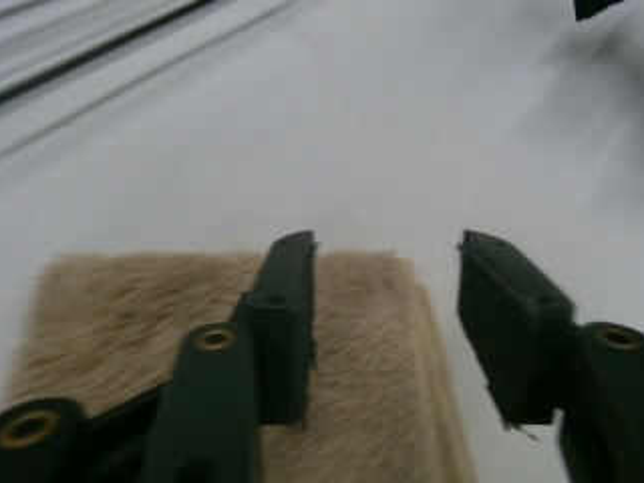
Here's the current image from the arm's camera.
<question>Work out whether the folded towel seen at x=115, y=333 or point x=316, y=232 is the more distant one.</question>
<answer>point x=316, y=232</answer>
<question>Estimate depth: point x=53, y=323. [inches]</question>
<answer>6in</answer>
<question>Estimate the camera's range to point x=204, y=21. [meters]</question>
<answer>0.22m</answer>
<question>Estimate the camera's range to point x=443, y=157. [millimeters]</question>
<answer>200mm</answer>
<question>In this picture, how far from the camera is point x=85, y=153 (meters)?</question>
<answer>0.17m</answer>
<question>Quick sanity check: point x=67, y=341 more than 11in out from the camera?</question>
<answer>no</answer>
